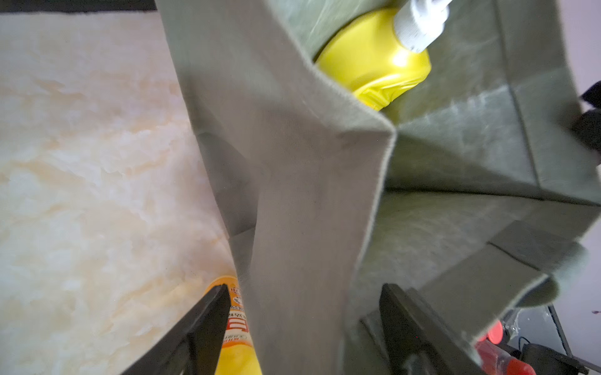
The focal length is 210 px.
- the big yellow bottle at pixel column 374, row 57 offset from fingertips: Right: 6.2 cm / up: 9.5 cm / forward: 14.6 cm.
